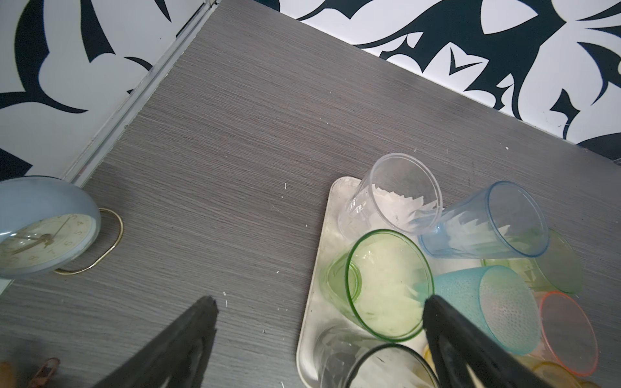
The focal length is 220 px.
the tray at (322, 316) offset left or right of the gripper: 8 mm to the right
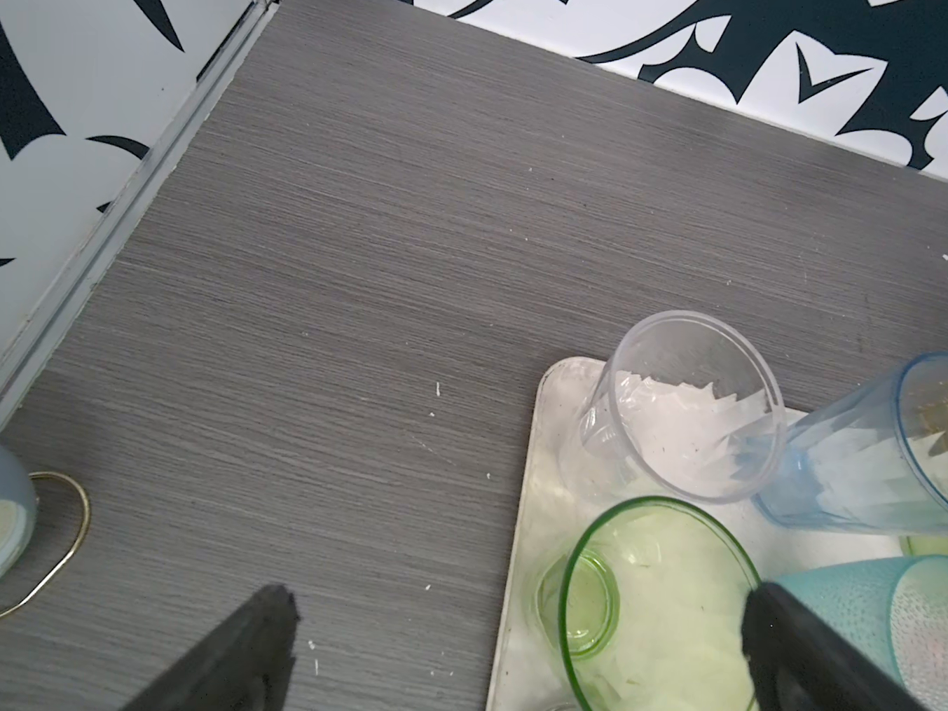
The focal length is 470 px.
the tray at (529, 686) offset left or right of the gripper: 11 mm to the right
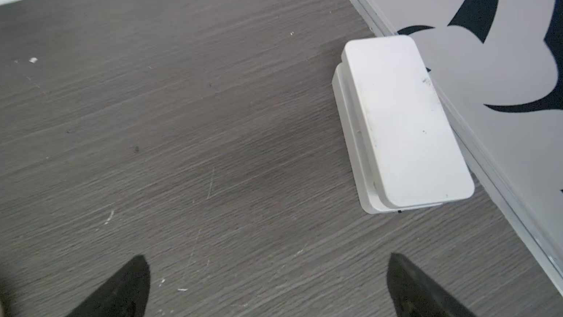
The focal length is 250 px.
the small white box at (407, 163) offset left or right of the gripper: 102 mm to the right
